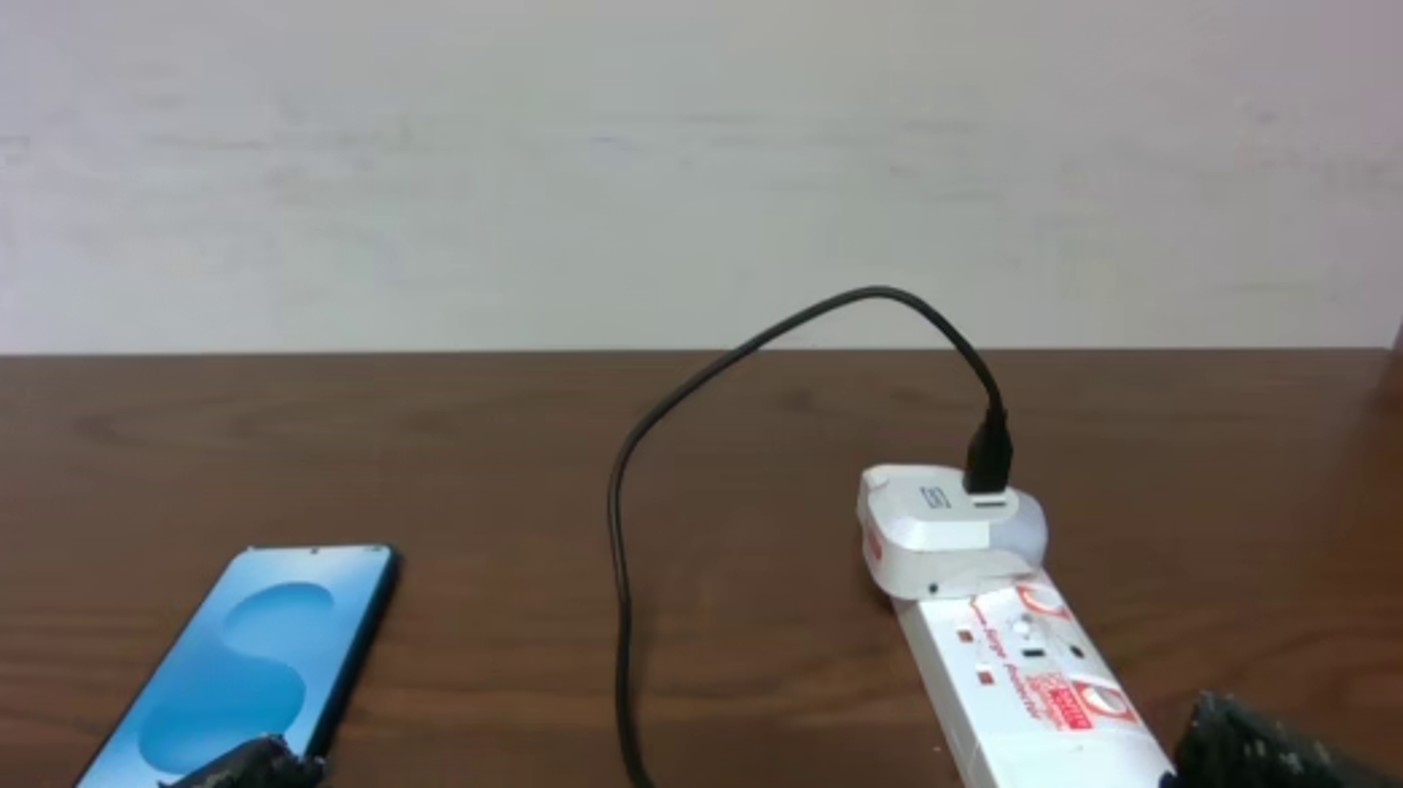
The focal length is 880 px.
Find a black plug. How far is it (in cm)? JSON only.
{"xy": [990, 447], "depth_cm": 34.2}
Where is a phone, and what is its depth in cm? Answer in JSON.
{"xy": [262, 662], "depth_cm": 33.4}
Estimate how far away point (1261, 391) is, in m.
0.57
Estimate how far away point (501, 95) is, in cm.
52.6
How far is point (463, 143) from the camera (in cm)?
53.7
